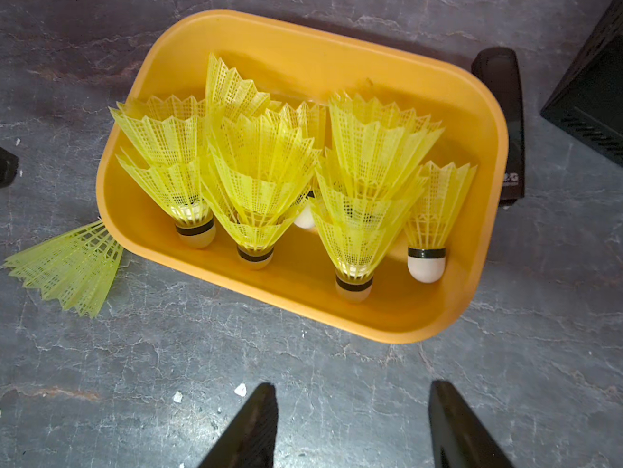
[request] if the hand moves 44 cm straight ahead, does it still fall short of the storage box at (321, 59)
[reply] No
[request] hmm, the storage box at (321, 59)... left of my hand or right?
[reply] Left
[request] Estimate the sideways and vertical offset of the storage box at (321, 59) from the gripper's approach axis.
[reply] Left by 2.3 cm, up by 8.2 cm
